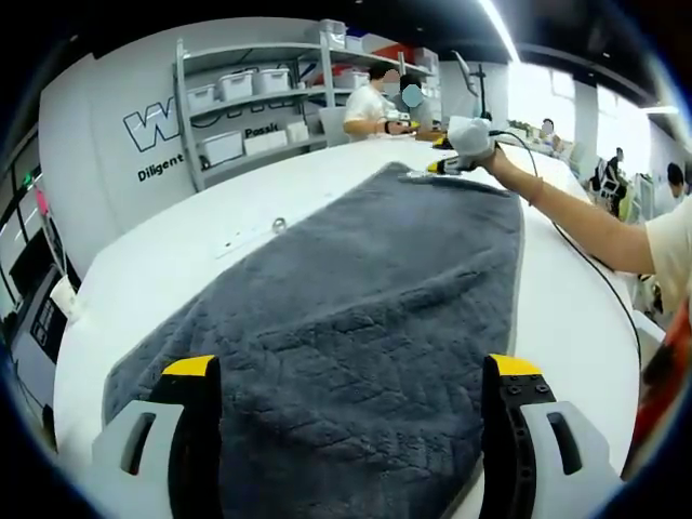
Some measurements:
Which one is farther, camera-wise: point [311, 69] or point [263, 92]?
point [311, 69]
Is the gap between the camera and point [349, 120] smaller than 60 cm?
no
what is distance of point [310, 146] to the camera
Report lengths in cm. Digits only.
271
